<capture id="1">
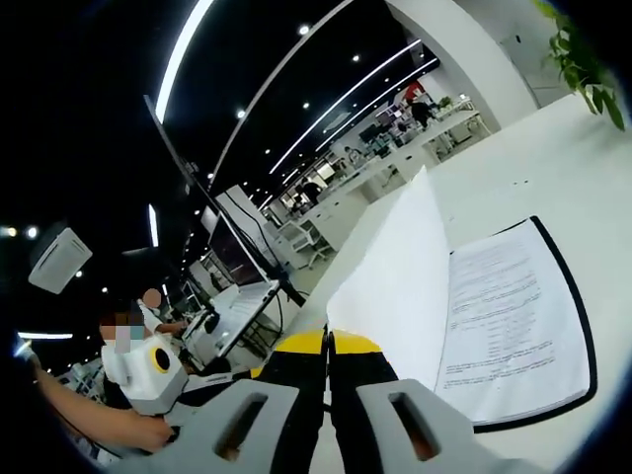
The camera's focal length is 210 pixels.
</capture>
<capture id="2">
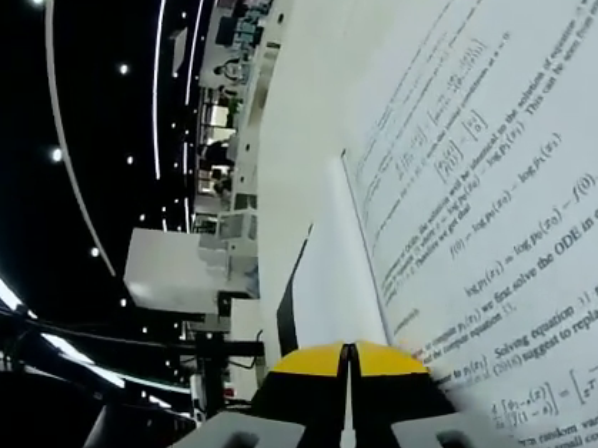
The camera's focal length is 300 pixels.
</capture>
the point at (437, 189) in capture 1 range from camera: 0.65 meters
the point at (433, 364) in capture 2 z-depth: 0.08 meters
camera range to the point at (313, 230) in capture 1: 3.33 meters
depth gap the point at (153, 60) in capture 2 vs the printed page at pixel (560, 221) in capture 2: 4.01 meters
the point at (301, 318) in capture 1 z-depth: 0.58 meters
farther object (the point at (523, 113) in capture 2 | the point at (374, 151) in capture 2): the point at (374, 151) in capture 2
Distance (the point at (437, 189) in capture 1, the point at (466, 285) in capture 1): 0.51 meters
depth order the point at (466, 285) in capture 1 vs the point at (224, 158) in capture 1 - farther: the point at (224, 158) in capture 1
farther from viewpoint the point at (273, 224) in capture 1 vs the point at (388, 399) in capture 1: the point at (273, 224) in capture 1
